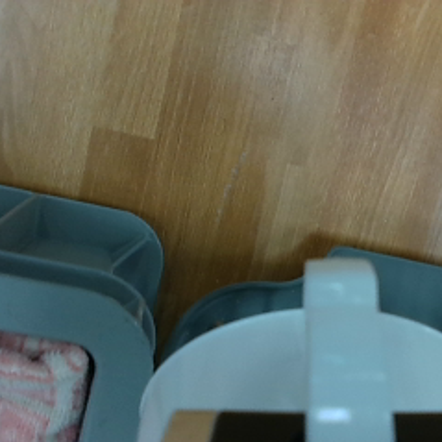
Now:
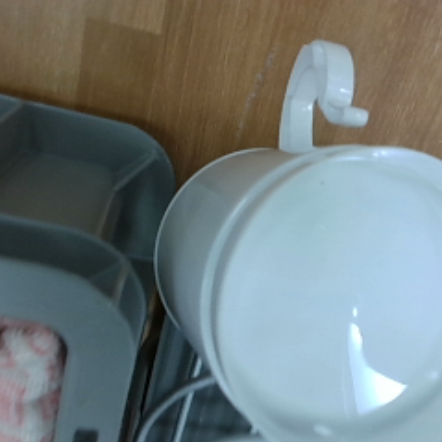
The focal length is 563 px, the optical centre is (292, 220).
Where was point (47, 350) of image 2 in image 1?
[81, 367]
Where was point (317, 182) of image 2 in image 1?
moved
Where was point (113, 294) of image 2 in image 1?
[137, 316]
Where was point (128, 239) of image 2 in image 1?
hidden
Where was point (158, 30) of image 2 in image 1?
[152, 136]
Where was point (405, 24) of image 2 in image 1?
[349, 128]
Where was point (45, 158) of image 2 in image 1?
[52, 241]
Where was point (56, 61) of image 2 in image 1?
[64, 163]
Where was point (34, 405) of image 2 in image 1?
[54, 436]
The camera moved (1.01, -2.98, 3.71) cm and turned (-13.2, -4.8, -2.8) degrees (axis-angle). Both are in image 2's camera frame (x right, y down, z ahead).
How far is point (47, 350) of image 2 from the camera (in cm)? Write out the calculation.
Match in image 1: (81, 367)
Lens distortion: small
With the camera's turn undone = (81, 367) rotated by (13.2, 4.8, 2.8) degrees = (135, 223)
Disparity in y = 223 - 350 = -127 px
Pixels from centre = 223 - 220 = 3 px
Depth = (focal length * move down - pixels from centre * move ahead) / disparity = (563 * (-2.98) - 3 * 3.71) / (-127) = (-1677.74 - 11.13) / (-127) = -1688.87 / (-127) = 13.3 cm
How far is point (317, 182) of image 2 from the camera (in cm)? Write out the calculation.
Match in image 1: it moved, so can't triangulate
Depth by eye: about 11.4 cm
